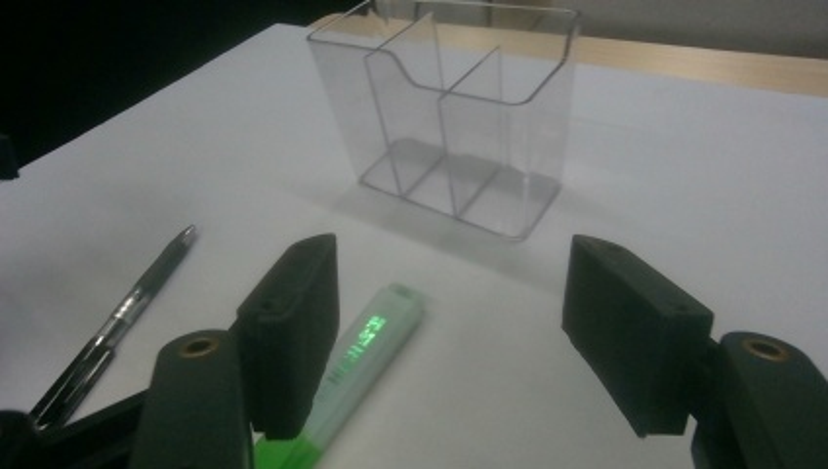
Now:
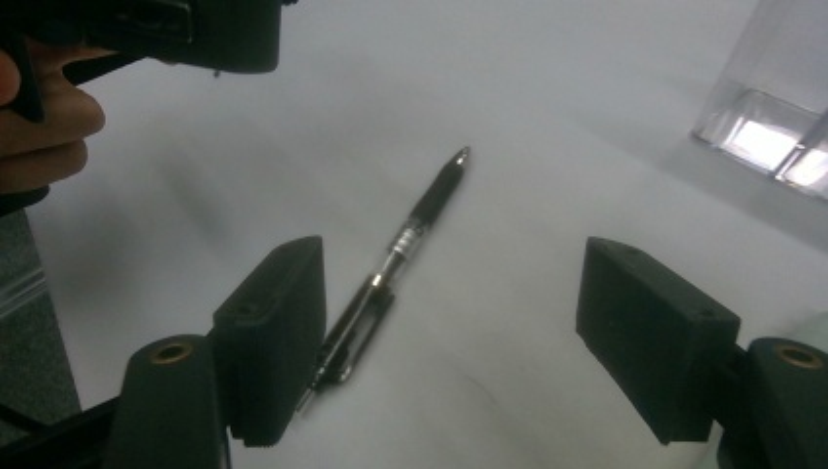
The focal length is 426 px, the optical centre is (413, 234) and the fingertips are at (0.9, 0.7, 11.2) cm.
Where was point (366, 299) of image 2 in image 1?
[86, 357]
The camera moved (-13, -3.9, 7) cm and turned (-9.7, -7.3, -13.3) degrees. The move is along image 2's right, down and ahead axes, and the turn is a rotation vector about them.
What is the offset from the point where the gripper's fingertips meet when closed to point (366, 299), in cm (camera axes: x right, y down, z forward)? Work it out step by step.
Same point in image 1: (86, 357)
Lens distortion: small
Without the rotation = (86, 357) rotated by (9.7, 7.3, 13.3) degrees = (160, 212)
Shift in x = 160 - 366 = -206 px
Pixels from centre = 160 - 413 = -253 px
Depth = (focal length · move right - pixels from centre · move ahead) / shift = (426 · (-13) - (-253) · 7) / (-206) = (-5538 - (-1771)) / (-206) = -3767 / (-206) = 18.3 cm
Right of the camera = (x - centre x) · depth / focal length = (366 - 413) · 18.3 / 426 = -2.0 cm
Down from the camera = (y - centre y) · depth / focal length = (299 - 234) · 18.3 / 426 = 2.8 cm
From the fingertips = (right, down, depth) - fingertips = (-2.0, 2.8, 18.3) - (0.9, 0.7, 11.2) = (-2.9, 2.1, 7.1) cm
Between the fingers? no
